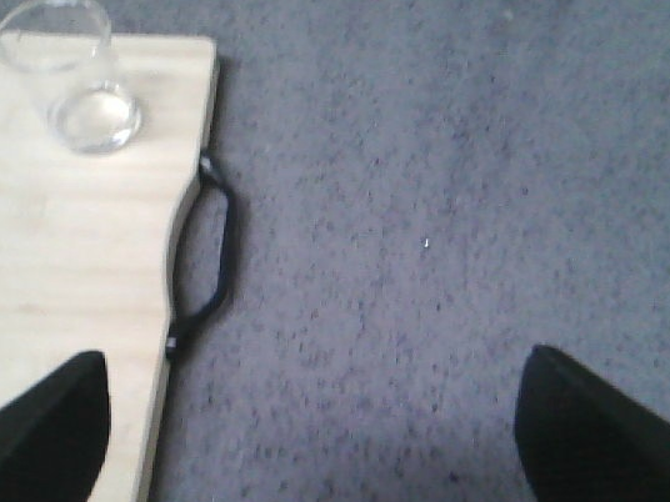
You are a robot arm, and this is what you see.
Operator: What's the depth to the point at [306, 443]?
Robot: 0.245 m.
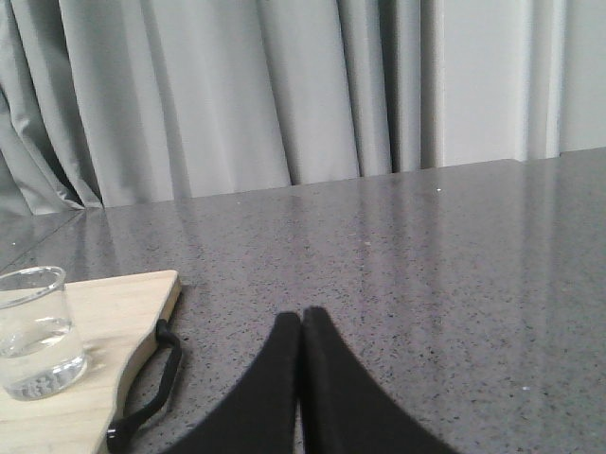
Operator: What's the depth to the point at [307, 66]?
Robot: 0.689 m.
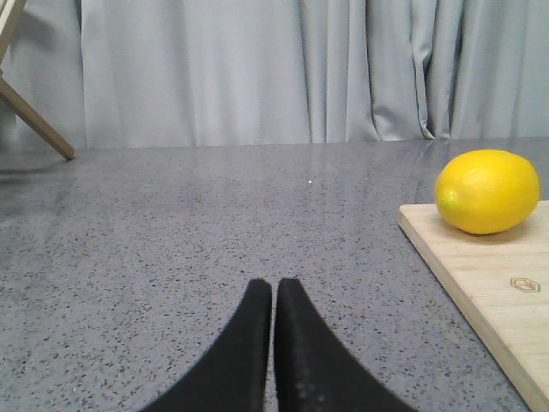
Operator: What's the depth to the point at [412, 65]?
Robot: 0.659 m.
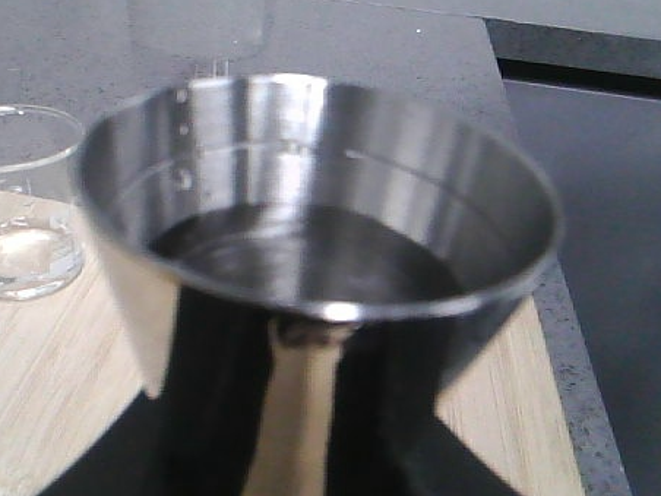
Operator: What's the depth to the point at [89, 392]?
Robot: 0.239 m.
